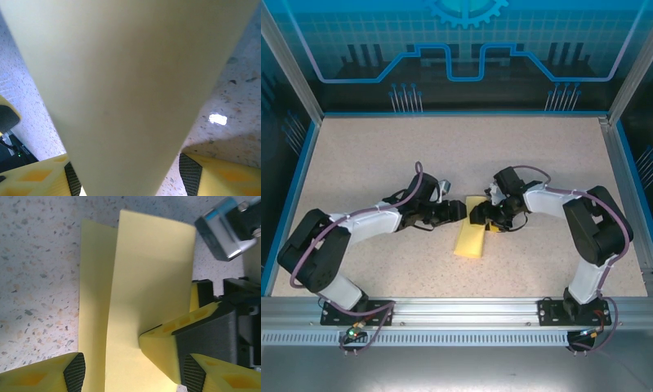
Question: How far is the sheet located at (x=141, y=278) from the surface at (x=92, y=261)?
[A] 8 cm
[B] 16 cm
[C] 5 cm
[D] 30 cm
Answer: [C]

Question: How far is the surface at (x=135, y=380) from the surface at (x=7, y=209)?
[A] 29 cm
[B] 8 cm
[C] 15 cm
[D] 58 cm
Answer: [C]

Question: How far is the surface at (x=257, y=262) from the surface at (x=213, y=242)?
[A] 1 cm
[B] 4 cm
[C] 2 cm
Answer: [B]

Question: How far is the surface at (x=201, y=226) from the surface at (x=233, y=361)?
[A] 3 cm
[B] 10 cm
[C] 19 cm
[D] 5 cm
Answer: [B]

Question: distance from camera to the sheet located at (x=141, y=278)?
[A] 13 cm
[B] 7 cm
Answer: [A]

